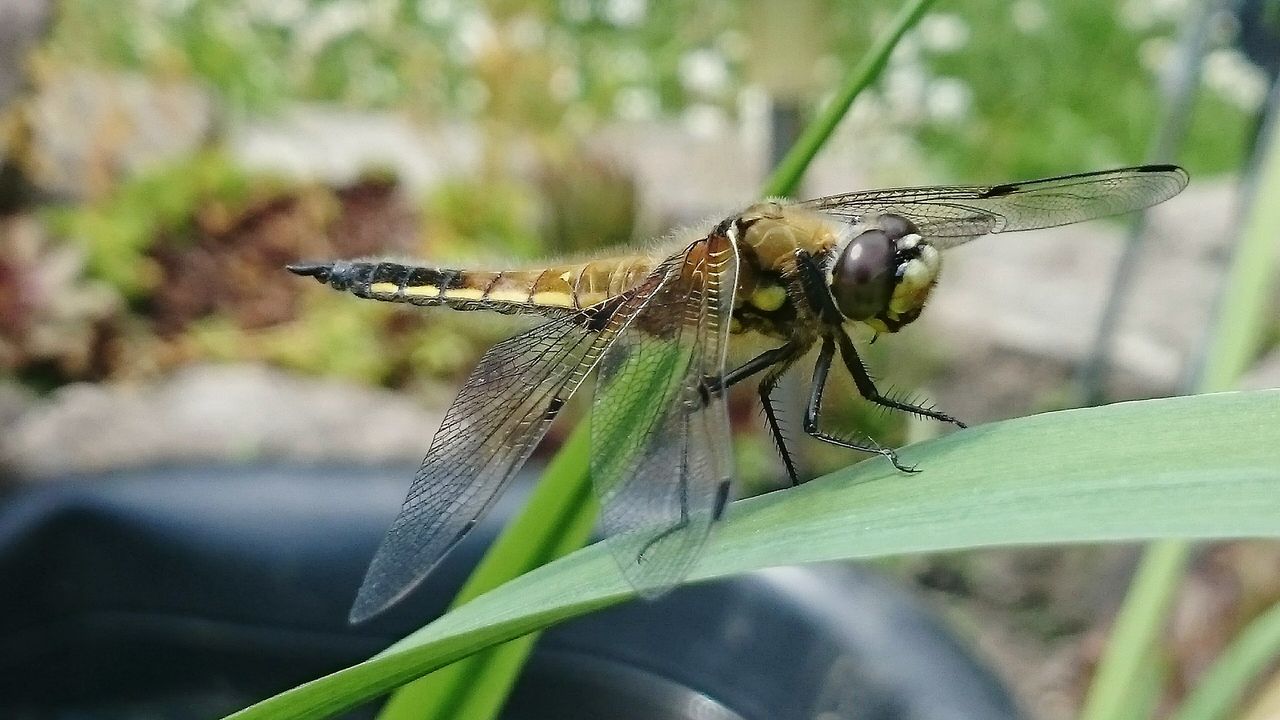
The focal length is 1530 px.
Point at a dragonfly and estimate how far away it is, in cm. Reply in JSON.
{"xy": [685, 351], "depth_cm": 10.0}
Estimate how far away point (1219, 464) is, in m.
0.071
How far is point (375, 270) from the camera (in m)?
0.124
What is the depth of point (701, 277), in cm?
10.3
